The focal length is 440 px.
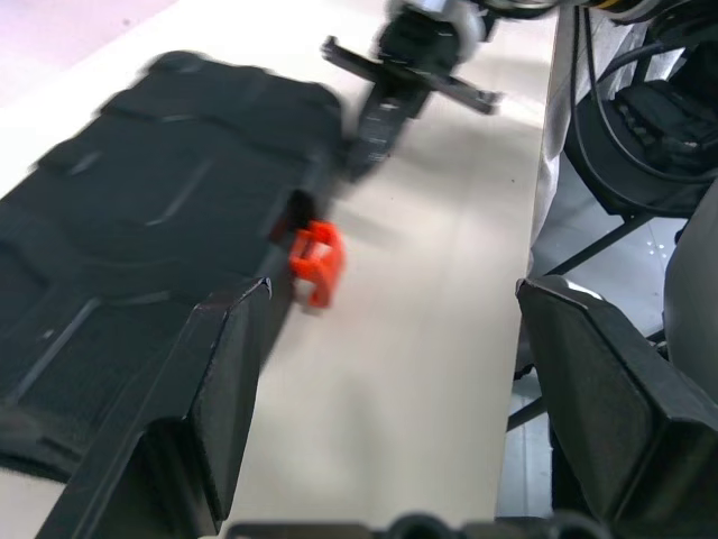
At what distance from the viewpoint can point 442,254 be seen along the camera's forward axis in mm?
272

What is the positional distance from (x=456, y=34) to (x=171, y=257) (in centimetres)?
21.0

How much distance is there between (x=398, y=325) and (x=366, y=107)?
0.138m

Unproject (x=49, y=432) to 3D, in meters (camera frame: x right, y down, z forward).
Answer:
(-0.104, 0.055, 0.147)

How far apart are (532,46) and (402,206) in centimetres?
32.4

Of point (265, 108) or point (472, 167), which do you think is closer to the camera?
point (265, 108)

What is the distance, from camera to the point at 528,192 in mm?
324

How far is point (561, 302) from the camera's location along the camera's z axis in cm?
8.3

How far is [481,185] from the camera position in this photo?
1.049 feet

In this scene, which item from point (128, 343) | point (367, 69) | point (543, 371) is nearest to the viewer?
point (543, 371)

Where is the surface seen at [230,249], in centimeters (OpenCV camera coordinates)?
(-5.5, -0.9, 18.9)

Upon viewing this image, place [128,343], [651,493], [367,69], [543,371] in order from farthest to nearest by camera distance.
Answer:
[367,69] > [128,343] > [543,371] > [651,493]

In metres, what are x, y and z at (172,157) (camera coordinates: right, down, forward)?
(-0.093, -0.057, 0.220)

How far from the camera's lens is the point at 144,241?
0.186 m

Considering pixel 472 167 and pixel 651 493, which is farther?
pixel 472 167

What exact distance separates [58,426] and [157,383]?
0.369 ft

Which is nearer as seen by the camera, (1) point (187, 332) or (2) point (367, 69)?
(1) point (187, 332)

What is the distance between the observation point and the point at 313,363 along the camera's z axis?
215 millimetres

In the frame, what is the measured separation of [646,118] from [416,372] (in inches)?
38.31

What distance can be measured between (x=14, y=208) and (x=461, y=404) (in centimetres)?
22.0

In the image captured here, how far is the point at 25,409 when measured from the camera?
14.2 centimetres

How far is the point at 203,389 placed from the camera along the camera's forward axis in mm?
63

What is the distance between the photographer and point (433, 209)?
0.296 m
